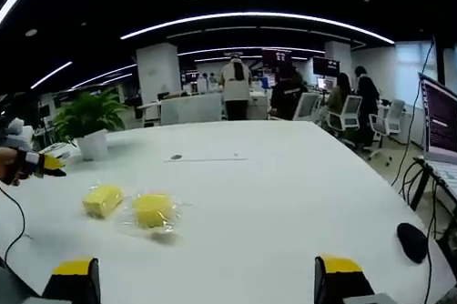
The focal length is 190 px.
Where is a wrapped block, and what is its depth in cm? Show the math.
Location: (153, 210)
Endpoints: (152, 194), (152, 228)
Apparent span = 228 - 194 = 34 px
Real span: about 6.9 cm
Distance = focal length * real span / apparent span = 190 * 6.9 / 34 = 38.6 cm
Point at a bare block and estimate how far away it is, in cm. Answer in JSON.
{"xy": [102, 200], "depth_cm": 39.4}
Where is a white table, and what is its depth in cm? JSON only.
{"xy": [278, 224], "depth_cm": 32.9}
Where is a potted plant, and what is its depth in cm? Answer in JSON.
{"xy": [91, 117], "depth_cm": 69.3}
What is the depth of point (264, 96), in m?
2.75
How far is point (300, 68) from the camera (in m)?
4.43
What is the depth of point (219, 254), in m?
0.29
